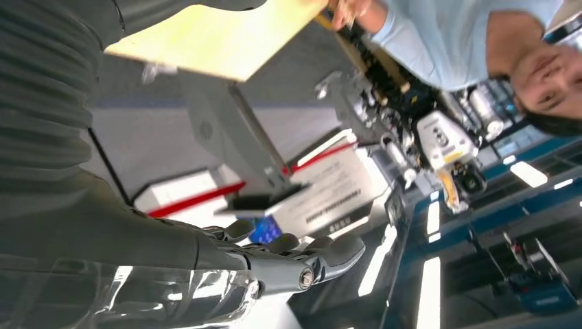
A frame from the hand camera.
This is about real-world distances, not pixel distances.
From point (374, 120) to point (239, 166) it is 1.13 meters.
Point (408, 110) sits 1.98 meters from the camera.
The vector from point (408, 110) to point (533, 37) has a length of 1.28 meters.
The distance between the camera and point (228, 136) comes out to 1.44 meters.
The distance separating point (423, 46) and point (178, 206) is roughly 0.97 meters.
